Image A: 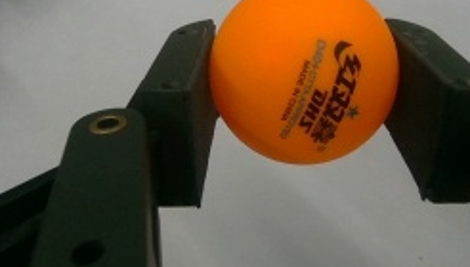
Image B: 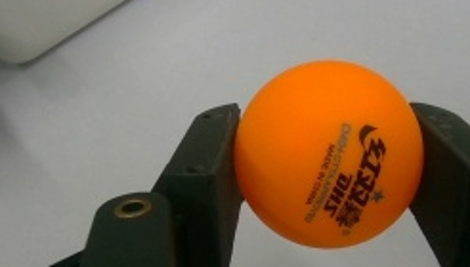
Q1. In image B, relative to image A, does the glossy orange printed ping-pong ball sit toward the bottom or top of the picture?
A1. Bottom

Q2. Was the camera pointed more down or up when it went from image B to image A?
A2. Down

